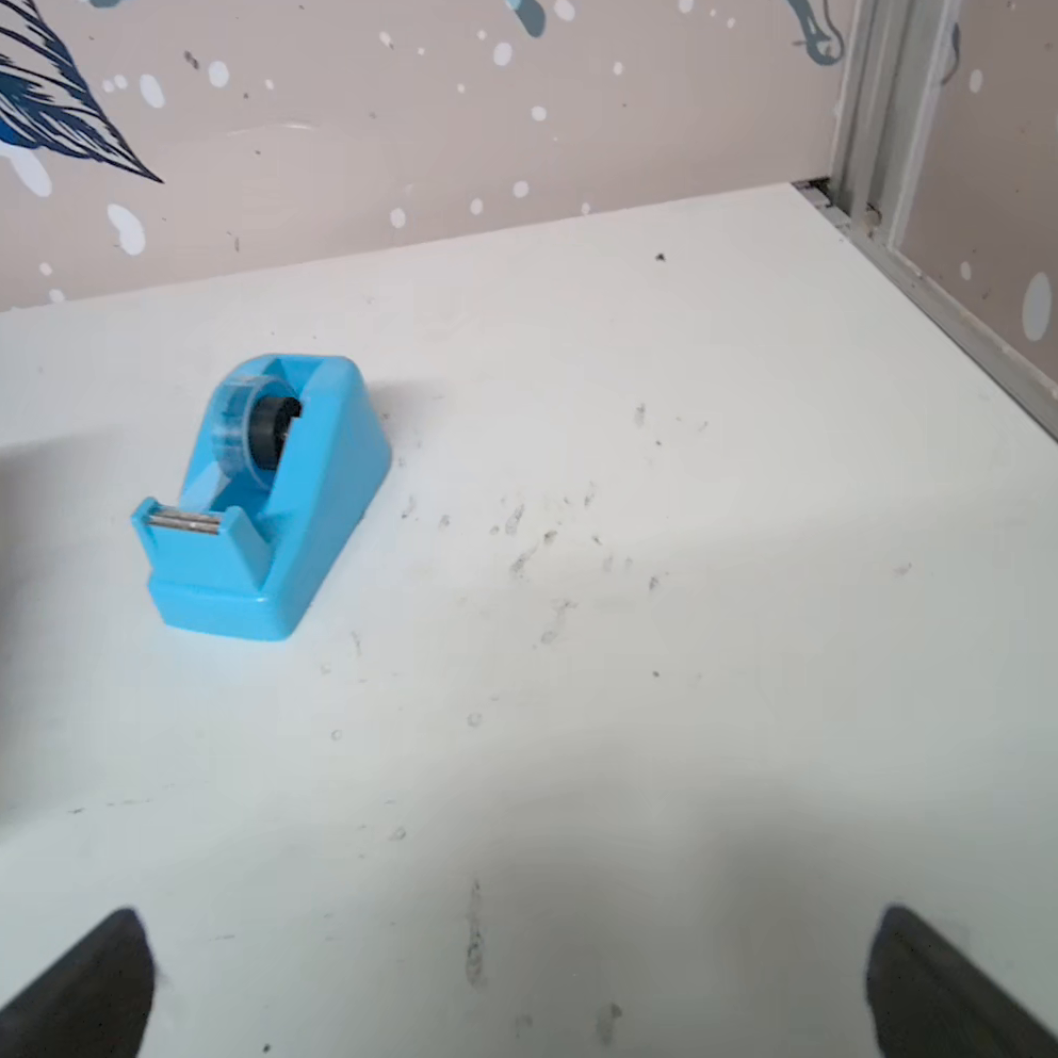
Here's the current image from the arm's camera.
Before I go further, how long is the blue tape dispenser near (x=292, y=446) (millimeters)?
104 millimeters
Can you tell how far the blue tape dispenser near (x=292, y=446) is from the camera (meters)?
0.247 meters
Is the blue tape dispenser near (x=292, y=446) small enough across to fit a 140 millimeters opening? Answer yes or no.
Yes
